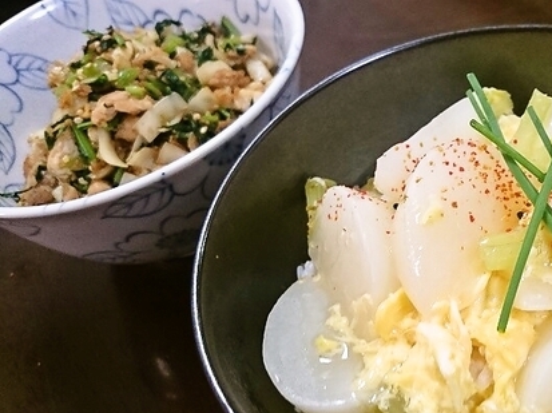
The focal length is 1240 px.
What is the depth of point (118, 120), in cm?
32.3
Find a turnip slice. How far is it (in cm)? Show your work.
Pixel: (452, 222)
Edges: (419, 310), (480, 145)
Span in the image = √((480 − 419)² + (310 − 145)²) = 176 px
Real span ≈ 3.9 cm
Distance = focal length × real span / span in the image = 1240 × 3.9 / 176 = 27.5 cm
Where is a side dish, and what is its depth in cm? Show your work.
Pixel: (139, 106)
Edges: (16, 194), (254, 39)
Span in the image = √((254 − 16)² + (194 − 39)²) = 284 px
Real span ≈ 7.5 cm
Distance = focal length × real span / span in the image = 1240 × 7.5 / 284 = 32.7 cm
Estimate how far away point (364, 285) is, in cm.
27.4
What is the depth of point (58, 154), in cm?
32.3
